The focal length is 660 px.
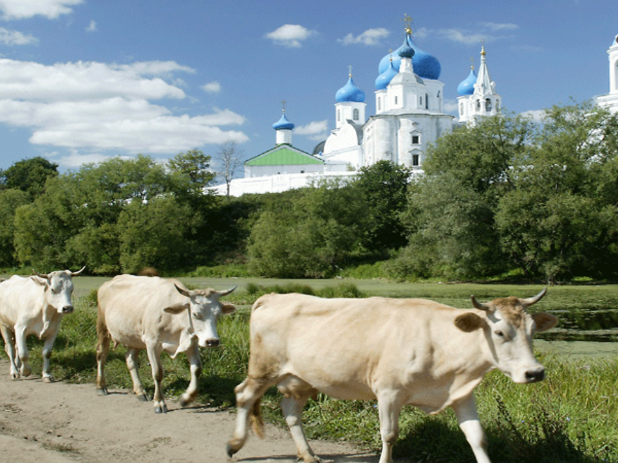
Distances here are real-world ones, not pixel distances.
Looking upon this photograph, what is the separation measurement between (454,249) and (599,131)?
11.6m

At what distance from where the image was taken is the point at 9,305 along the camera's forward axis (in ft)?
31.9

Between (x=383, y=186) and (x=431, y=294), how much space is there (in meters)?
26.4

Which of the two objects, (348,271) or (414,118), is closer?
(348,271)

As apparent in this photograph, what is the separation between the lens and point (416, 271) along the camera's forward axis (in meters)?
34.4

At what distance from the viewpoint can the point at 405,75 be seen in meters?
65.3

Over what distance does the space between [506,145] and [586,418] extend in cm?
3179

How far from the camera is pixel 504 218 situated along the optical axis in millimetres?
32077

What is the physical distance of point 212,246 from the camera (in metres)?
48.7

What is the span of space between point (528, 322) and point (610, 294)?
22091 millimetres

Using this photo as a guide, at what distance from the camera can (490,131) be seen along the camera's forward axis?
3607 cm

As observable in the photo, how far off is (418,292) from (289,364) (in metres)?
21.5

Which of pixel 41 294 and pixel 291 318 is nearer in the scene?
pixel 291 318

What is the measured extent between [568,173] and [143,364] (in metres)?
28.1

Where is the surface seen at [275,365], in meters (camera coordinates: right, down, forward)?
(-0.26, 1.03, 5.09)

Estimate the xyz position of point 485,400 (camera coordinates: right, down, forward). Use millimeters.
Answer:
(1696, 1627, 6342)

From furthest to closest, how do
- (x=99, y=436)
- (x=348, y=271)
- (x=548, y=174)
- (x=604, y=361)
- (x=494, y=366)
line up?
(x=348, y=271)
(x=548, y=174)
(x=604, y=361)
(x=99, y=436)
(x=494, y=366)

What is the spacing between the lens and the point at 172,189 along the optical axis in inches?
1943

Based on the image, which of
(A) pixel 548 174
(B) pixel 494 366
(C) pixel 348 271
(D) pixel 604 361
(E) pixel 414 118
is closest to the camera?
(B) pixel 494 366

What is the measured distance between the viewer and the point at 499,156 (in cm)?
3537

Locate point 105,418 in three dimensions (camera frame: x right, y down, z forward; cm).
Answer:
(-207, 190, 681)

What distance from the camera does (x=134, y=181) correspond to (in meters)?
46.2

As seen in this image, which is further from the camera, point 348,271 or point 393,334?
point 348,271
